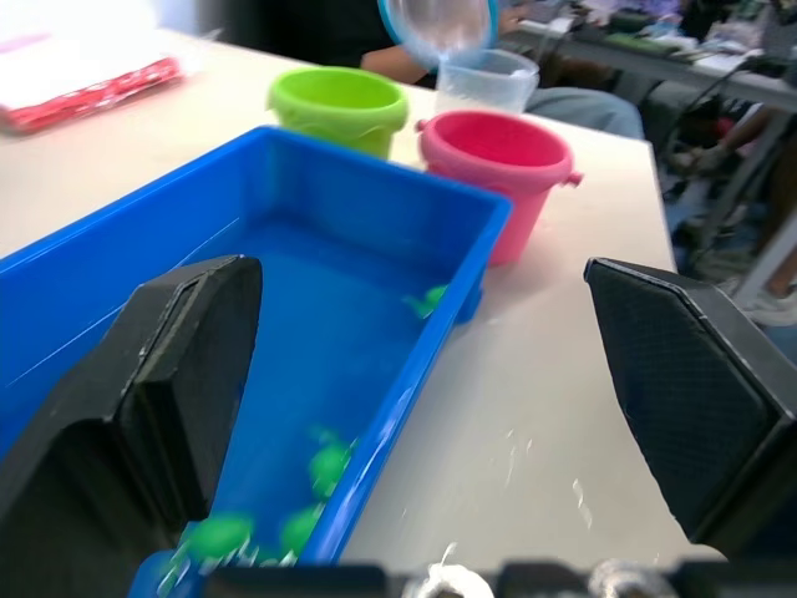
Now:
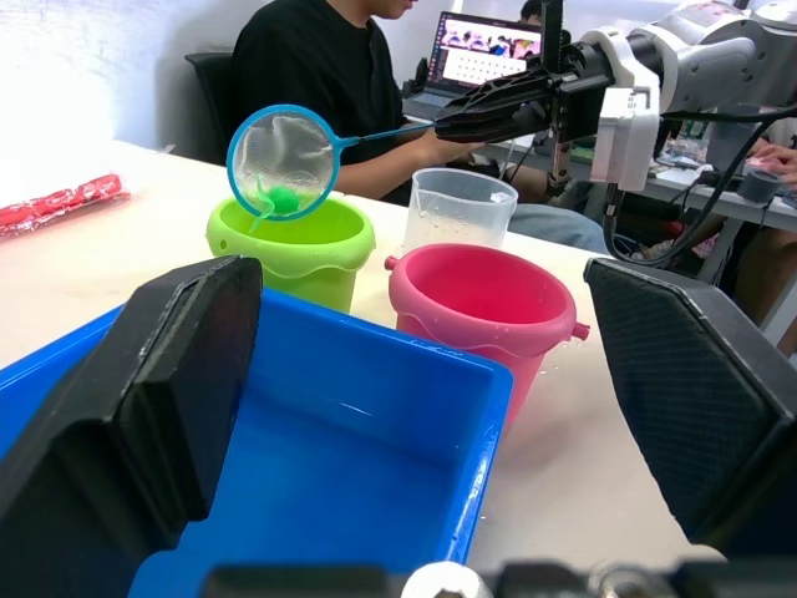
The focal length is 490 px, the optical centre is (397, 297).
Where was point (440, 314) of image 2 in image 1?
[459, 159]
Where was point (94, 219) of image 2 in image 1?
[161, 98]
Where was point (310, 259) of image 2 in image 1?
[361, 121]
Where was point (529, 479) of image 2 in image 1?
[527, 297]
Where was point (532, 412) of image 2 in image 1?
[535, 254]
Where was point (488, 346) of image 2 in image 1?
[497, 185]
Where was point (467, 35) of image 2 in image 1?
out of view
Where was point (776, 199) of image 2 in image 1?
out of view
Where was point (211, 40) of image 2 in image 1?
out of view
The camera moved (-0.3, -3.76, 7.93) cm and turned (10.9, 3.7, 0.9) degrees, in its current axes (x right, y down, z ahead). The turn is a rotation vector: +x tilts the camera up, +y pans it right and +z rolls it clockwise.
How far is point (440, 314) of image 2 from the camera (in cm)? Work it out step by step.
In image 1: (459, 159)
Lens distortion: small
Without the rotation = (459, 159) rotated by (-10.9, -3.7, -0.9) degrees = (424, 255)
Parallax in y = 255 - 314 = -59 px
Pixels from centre = 255 - 297 = -42 px
Depth = (focal length * move down - pixels from centre * move ahead) / parallax = (490 * (-3.76) - (-42) * 7.93) / (-59) = (-1842.4 - (-333.06)) / (-59) = -1509.34 / (-59) = 25.6 cm
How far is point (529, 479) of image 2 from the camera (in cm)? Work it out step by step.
In image 1: (527, 297)
Lens distortion: small
Without the rotation = (527, 297) rotated by (-10.9, -3.7, -0.9) degrees = (496, 389)
Parallax in y = 389 - 479 = -90 px
Pixels from centre = 389 - 297 = 92 px
Depth = (focal length * move down - pixels from centre * move ahead) / parallax = (490 * (-3.76) - 92 * 7.93) / (-90) = (-1842.4 - 729.56) / (-90) = -2571.96 / (-90) = 28.6 cm
